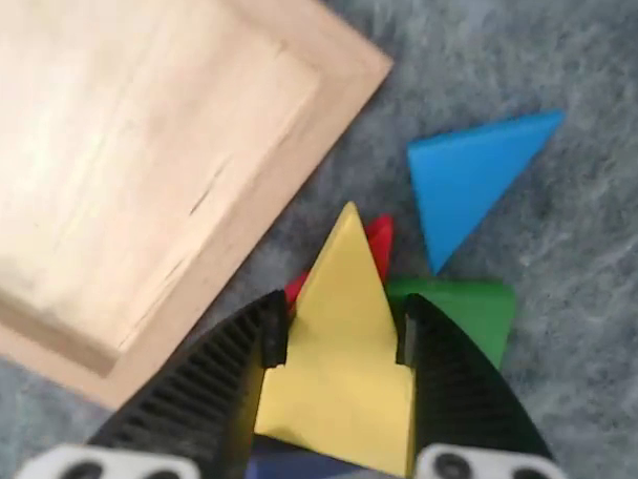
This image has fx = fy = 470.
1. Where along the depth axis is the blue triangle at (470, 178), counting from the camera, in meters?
I'd estimate 0.111 m.
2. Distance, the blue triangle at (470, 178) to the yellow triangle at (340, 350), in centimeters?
Close to 5.4 cm.
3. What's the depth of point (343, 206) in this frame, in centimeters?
I'd say 12.4 cm.
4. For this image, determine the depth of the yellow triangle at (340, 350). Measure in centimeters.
The depth is 12.2 cm.
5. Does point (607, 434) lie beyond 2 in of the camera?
yes
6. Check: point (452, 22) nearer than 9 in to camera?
yes
